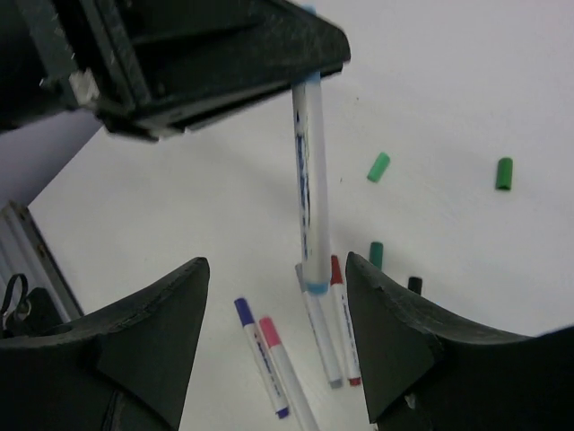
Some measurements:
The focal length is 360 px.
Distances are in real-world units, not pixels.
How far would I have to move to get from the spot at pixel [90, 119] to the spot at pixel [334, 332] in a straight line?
about 51.9 cm

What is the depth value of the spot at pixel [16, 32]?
about 11.8 cm

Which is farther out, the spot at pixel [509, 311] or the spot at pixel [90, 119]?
the spot at pixel [90, 119]

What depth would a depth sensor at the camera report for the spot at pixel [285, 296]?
about 36.9 cm

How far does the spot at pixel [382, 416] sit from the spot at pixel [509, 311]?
about 26.1 cm

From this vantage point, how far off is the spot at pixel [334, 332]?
about 33.9 cm

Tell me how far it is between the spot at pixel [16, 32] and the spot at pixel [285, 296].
about 30.2 cm

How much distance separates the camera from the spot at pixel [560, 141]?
about 32.9 cm

